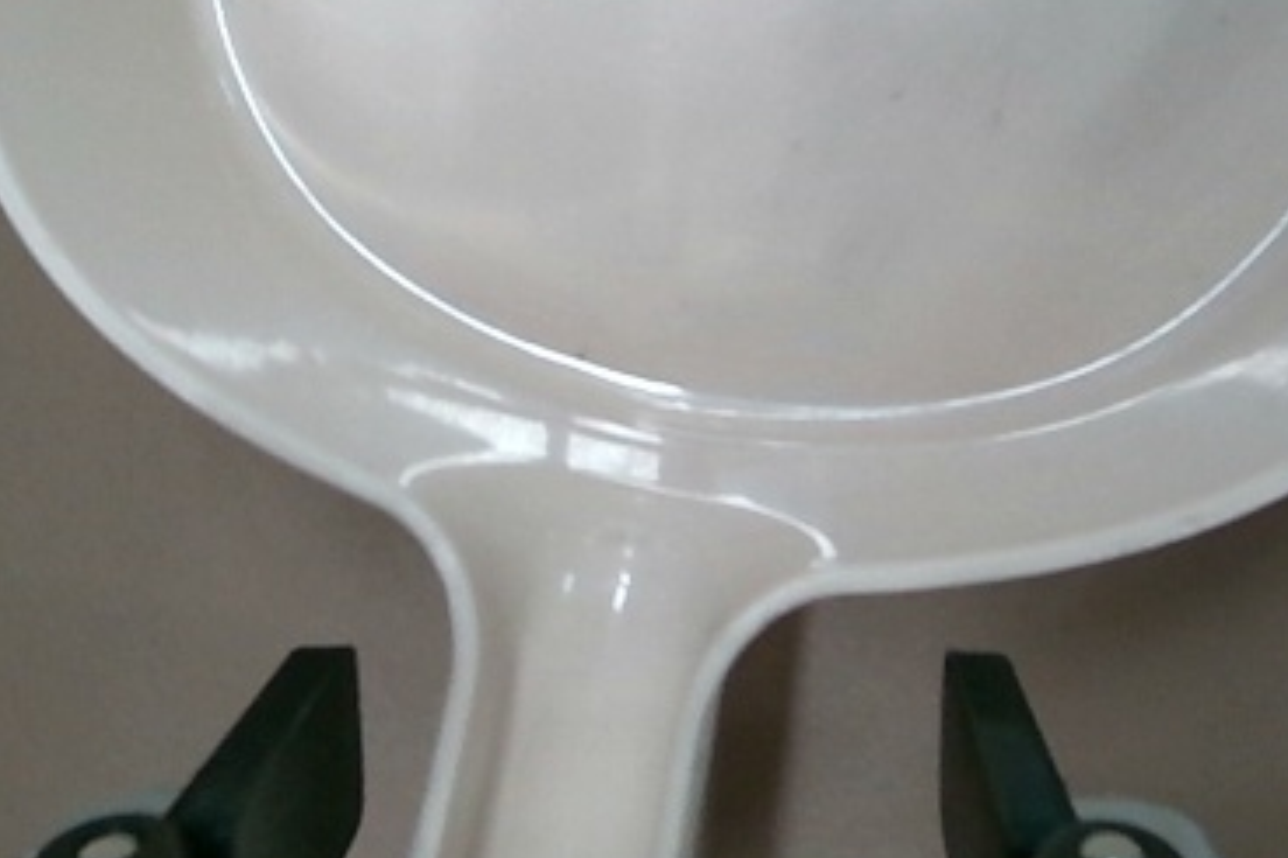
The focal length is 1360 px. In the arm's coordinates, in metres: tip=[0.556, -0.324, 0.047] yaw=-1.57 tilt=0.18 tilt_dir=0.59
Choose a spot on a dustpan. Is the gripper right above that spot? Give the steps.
Dustpan: at (764, 40)
Going straight down, the gripper lands at: (646, 759)
Offset right in the picture: about 0.014 m
Offset up in the picture: about 0.094 m
Picture right, in the arm's axes = (cos(yaw), sin(yaw)) = (cos(-1.57), sin(-1.57)) = (0.001, -1.000)
Picture up, in the arm's axes = (-sin(yaw), cos(yaw)) = (1.000, 0.001)
Move = offset right * picture right + offset up * picture up = 0.014 * (0.001, -1.000) + 0.094 * (1.000, 0.001) = (0.094, -0.014) m
New position = tip + move = (0.556, -0.324) + (0.094, -0.014) = (0.650, -0.338) m
Distance to move = sqrt(0.094^2 + (-0.014)^2) = 0.095 m
Lined up (within 0.02 m)? 0.095 >= 0.02, so no
